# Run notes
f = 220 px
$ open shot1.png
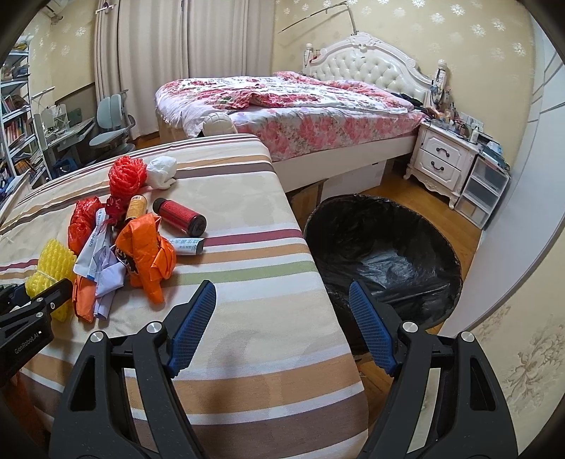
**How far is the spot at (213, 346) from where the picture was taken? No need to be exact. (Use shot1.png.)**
Approximately 0.13 meters

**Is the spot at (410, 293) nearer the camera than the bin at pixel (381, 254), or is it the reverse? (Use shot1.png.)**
The spot at (410, 293)

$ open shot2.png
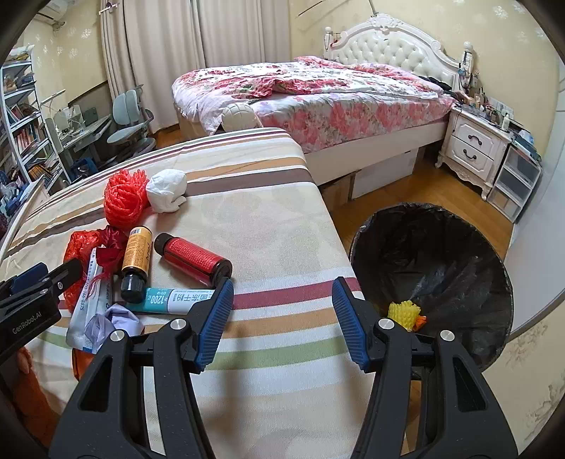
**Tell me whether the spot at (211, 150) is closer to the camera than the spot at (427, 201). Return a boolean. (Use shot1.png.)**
True

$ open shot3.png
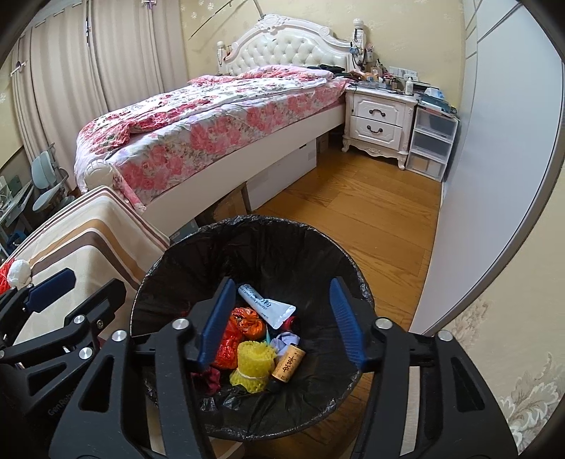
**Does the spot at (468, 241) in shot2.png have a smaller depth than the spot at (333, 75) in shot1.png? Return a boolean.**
True

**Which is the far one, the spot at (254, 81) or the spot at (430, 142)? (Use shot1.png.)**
The spot at (254, 81)

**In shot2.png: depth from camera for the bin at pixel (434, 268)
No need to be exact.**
Approximately 0.32 meters

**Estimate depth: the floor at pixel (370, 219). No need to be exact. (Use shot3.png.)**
Approximately 1.07 meters

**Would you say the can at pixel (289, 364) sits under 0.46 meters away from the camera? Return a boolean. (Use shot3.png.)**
True

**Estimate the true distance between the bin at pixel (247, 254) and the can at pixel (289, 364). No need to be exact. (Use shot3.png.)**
Approximately 0.17 meters

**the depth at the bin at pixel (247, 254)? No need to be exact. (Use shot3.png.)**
Approximately 0.32 meters

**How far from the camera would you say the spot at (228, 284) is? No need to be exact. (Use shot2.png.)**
Approximately 0.11 meters

